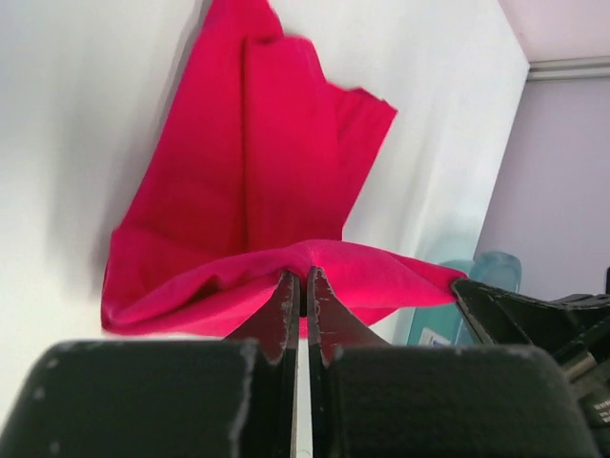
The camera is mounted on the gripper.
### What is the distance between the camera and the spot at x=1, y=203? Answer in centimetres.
20.0 cm

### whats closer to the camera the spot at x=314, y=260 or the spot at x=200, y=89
The spot at x=314, y=260

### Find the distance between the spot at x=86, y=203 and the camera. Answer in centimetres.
22.8 cm

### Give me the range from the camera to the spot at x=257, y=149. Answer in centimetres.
29.5 cm

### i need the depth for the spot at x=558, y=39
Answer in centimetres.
61.0 cm

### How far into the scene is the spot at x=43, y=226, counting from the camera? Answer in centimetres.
21.6 cm

